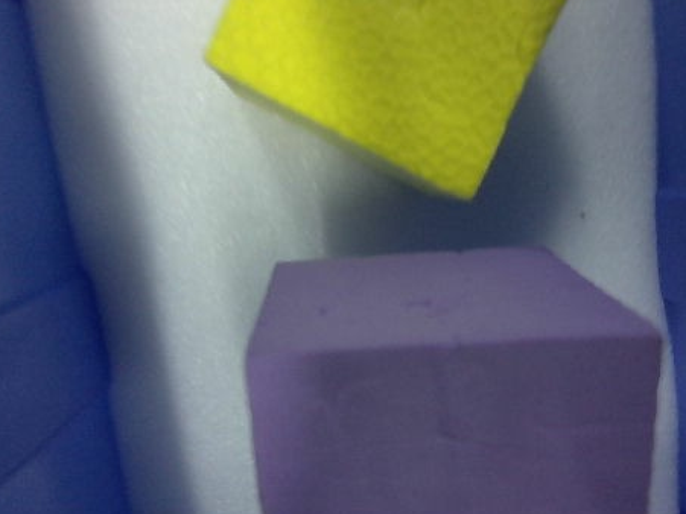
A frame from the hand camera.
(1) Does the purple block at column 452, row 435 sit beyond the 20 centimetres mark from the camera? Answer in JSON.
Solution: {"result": false}
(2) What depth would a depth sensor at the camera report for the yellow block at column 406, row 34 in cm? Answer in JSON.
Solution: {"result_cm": 13.6}
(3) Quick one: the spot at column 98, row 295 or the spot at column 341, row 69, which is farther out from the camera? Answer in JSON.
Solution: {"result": "spot at column 98, row 295"}
